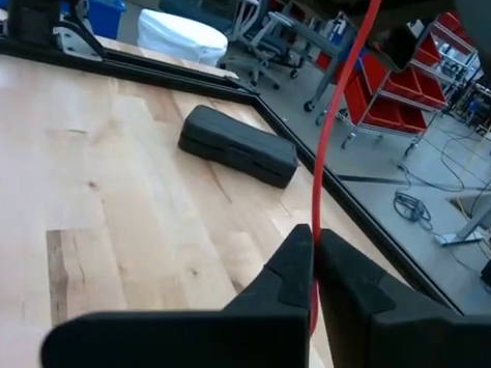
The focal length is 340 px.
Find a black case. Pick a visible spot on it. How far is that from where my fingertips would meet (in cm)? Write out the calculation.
Where the fingertips would meet: at (316, 240), depth ≈ 10.9 cm
Black case: at (218, 138), depth ≈ 42.6 cm
Ahead = object depth − fingertip depth = 42.6 − 10.9 = 31.7 cm
Right of the fingertips ≈ -9.4 cm
Down from the fingertips ≈ -7.5 cm
Straight-line distance = √(ahead² + right² + down²) = √(31.7² + (-9.4)² + (-7.5)²) = 33.9 cm
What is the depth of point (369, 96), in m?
2.963
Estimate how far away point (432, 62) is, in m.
2.969
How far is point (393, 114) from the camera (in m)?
3.219
